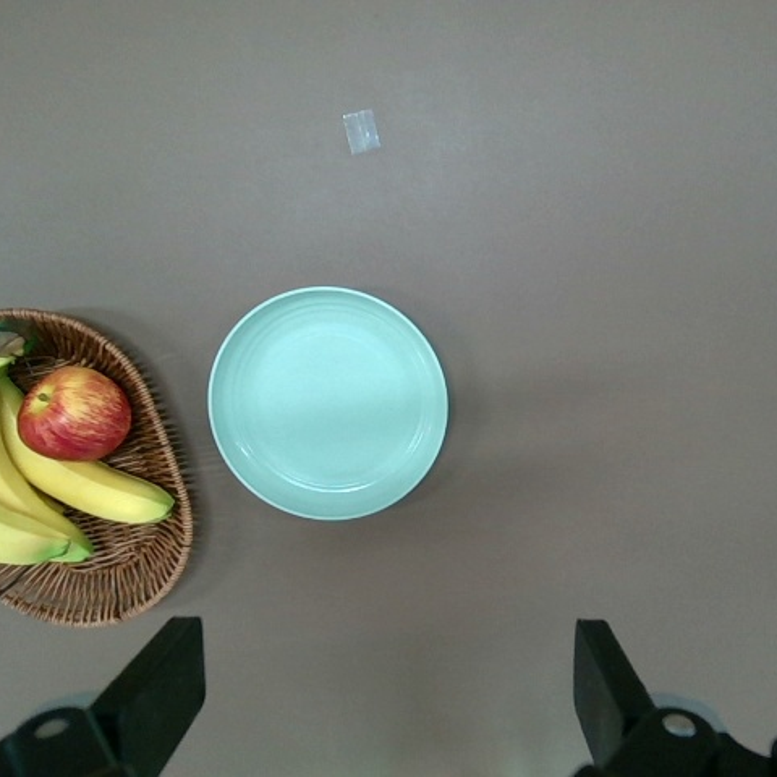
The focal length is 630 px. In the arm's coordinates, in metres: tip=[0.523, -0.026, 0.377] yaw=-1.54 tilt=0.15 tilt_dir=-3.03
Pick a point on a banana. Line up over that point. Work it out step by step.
Banana: at (104, 492)
Spot straight below the gripper: (412, 366)
Offset right in the image ≈ -0.253 m
Offset up in the image ≈ -0.090 m
Image right, in the arm's axes = (cos(yaw), sin(yaw)) = (cos(-1.54), sin(-1.54)) = (0.031, -1.000)
Image up, in the arm's axes = (-sin(yaw), cos(yaw)) = (1.000, 0.031)
Move = offset right * image right + offset up * image up = -0.253 * (0.031, -1.000) + (-0.090) * (1.000, 0.031) = (-0.098, 0.250) m
Goal = tip + move = (0.523, -0.026) + (-0.098, 0.250) = (0.425, 0.224) m
Length of the move = sqrt((-0.098)^2 + 0.250^2) = 0.269 m
Lined up already (within 0.02 m)? 0.269 >= 0.02, so no
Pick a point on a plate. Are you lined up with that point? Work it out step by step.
Plate: at (326, 400)
Spot straight below the gripper: (412, 366)
Offset right in the image ≈ -0.075 m
Offset up in the image ≈ -0.029 m
Image right, in the arm's axes = (cos(yaw), sin(yaw)) = (cos(-1.54), sin(-1.54)) = (0.031, -1.000)
Image up, in the arm's axes = (-sin(yaw), cos(yaw)) = (1.000, 0.031)
Move = offset right * image right + offset up * image up = -0.075 * (0.031, -1.000) + (-0.029) * (1.000, 0.031) = (-0.031, 0.074) m
Goal = tip + move = (0.523, -0.026) + (-0.031, 0.074) = (0.492, 0.048) m
Length of the move = sqrt((-0.031)^2 + 0.074^2) = 0.080 m
Lined up (within 0.02 m)? 0.080 >= 0.02, so no
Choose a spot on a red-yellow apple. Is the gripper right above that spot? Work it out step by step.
Red-yellow apple: at (75, 416)
Spot straight below the gripper: (412, 366)
Offset right in the image ≈ -0.252 m
Offset up in the image ≈ -0.019 m
Image right, in the arm's axes = (cos(yaw), sin(yaw)) = (cos(-1.54), sin(-1.54)) = (0.031, -1.000)
Image up, in the arm's axes = (-sin(yaw), cos(yaw)) = (1.000, 0.031)
Move = offset right * image right + offset up * image up = -0.252 * (0.031, -1.000) + (-0.019) * (1.000, 0.031) = (-0.027, 0.251) m
Goal = tip + move = (0.523, -0.026) + (-0.027, 0.251) = (0.496, 0.225) m
Length of the move = sqrt((-0.027)^2 + 0.251^2) = 0.252 m
Lined up (within 0.02 m)? 0.252 >= 0.02, so no
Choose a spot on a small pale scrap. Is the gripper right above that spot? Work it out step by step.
Small pale scrap: at (363, 136)
Spot straight below the gripper: (412, 366)
Offset right in the image ≈ -0.035 m
Offset up in the image ≈ 0.185 m
Image right, in the arm's axes = (cos(yaw), sin(yaw)) = (cos(-1.54), sin(-1.54)) = (0.031, -1.000)
Image up, in the arm's axes = (-sin(yaw), cos(yaw)) = (1.000, 0.031)
Move = offset right * image right + offset up * image up = -0.035 * (0.031, -1.000) + 0.185 * (1.000, 0.031) = (0.184, 0.041) m
Goal = tip + move = (0.523, -0.026) + (0.184, 0.041) = (0.707, 0.015) m
Length of the move = sqrt(0.184^2 + 0.041^2) = 0.189 m
Lined up (within 0.02 m)? 0.189 >= 0.02, so no
